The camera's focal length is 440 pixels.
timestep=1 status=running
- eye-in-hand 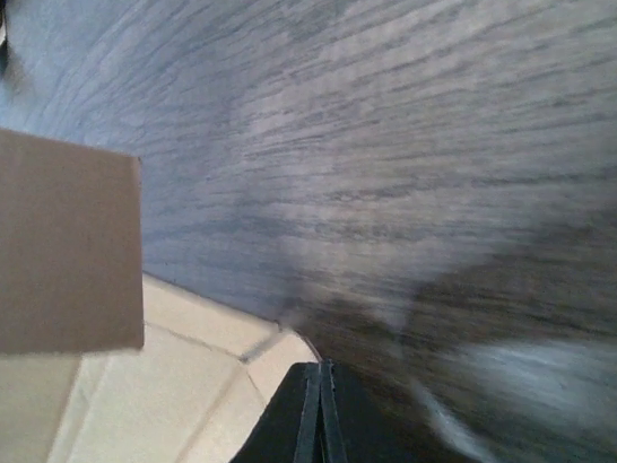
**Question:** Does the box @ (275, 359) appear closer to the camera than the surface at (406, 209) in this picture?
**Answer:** no

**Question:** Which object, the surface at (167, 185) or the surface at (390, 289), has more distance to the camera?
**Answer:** surface at (167, 185)

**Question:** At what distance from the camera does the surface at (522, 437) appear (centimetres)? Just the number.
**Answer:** 8

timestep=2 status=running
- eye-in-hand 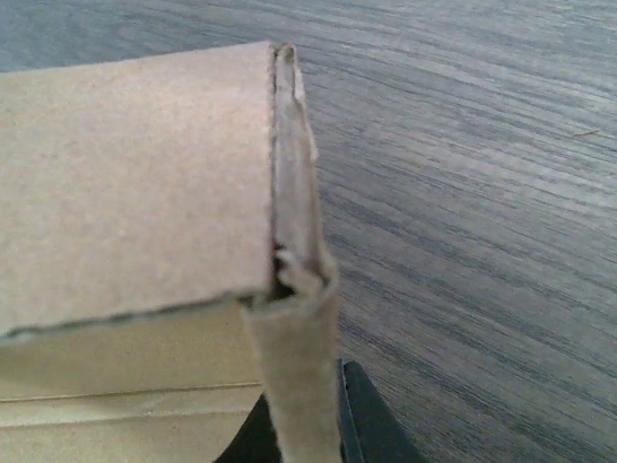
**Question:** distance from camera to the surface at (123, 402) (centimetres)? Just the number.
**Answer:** 12

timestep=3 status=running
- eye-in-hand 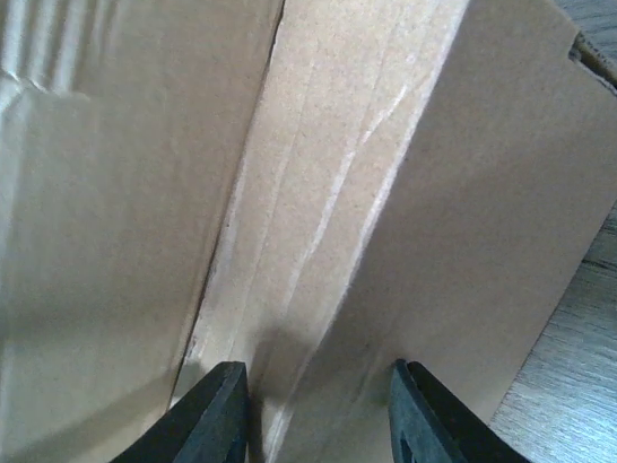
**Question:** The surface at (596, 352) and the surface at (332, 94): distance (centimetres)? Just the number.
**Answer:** 11

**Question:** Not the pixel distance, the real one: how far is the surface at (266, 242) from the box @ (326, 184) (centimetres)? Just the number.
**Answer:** 2

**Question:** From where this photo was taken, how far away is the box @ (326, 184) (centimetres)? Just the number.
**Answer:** 8

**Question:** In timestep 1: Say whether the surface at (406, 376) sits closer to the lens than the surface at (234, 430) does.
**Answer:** yes

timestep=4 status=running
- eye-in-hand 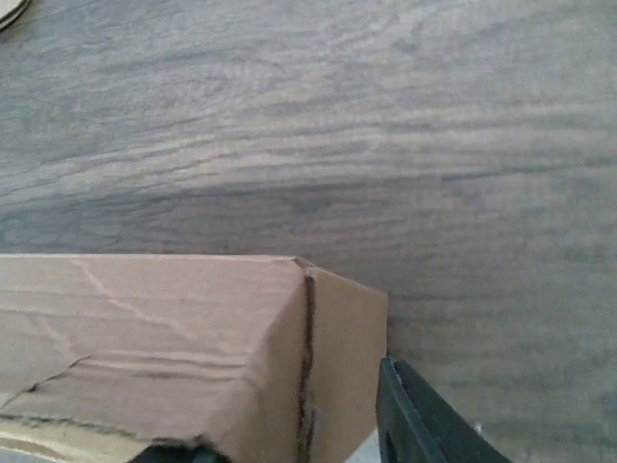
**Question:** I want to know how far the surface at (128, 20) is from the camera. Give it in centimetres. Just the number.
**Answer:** 31

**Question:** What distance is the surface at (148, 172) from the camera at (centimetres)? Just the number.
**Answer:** 26

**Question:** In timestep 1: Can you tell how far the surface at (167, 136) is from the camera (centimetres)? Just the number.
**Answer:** 18

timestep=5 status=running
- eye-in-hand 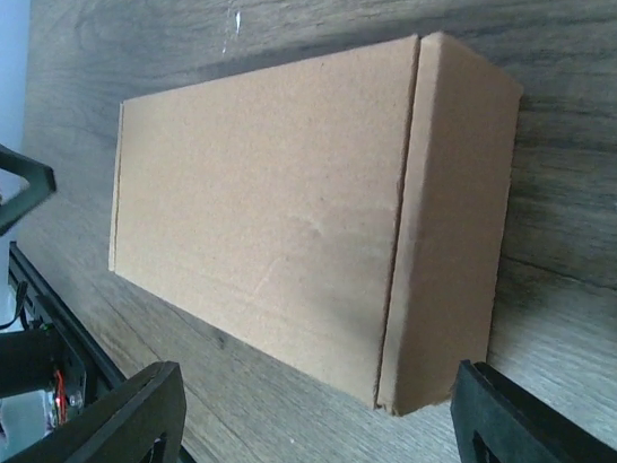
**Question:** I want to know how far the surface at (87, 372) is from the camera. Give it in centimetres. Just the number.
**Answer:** 39

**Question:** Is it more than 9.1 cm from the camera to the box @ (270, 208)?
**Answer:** yes

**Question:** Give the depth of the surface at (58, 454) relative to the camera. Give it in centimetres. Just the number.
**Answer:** 6

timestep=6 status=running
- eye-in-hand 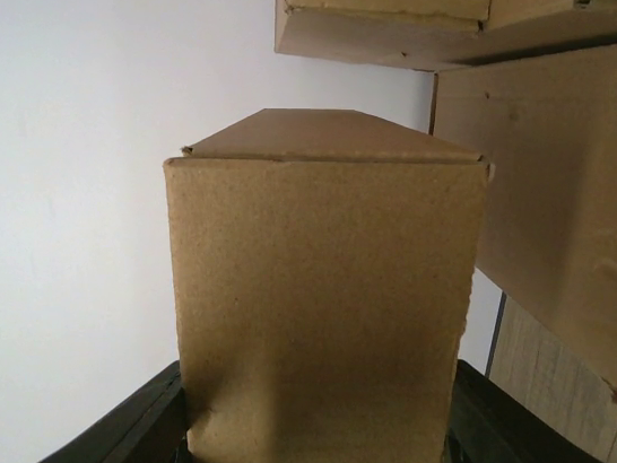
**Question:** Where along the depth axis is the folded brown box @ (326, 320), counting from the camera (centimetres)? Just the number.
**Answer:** 8

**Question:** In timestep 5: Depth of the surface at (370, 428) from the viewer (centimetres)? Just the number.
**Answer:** 17

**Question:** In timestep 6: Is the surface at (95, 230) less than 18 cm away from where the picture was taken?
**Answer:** no

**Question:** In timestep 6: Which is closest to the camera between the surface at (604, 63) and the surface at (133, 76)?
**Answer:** surface at (604, 63)

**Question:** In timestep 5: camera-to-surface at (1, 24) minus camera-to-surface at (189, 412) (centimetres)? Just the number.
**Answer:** 33

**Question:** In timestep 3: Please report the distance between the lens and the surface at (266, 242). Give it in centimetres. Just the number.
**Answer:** 9

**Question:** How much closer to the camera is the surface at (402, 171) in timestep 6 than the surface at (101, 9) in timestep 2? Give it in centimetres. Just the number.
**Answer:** 19

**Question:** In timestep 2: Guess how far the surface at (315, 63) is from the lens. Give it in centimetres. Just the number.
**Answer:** 20

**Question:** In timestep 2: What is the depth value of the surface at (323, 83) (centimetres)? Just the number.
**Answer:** 19

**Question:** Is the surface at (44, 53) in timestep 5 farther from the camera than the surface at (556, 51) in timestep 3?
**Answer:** yes

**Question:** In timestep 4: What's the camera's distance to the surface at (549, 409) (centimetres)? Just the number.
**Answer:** 15

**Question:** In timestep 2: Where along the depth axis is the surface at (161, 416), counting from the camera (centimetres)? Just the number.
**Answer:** 12

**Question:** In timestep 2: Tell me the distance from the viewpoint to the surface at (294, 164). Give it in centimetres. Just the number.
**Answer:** 7

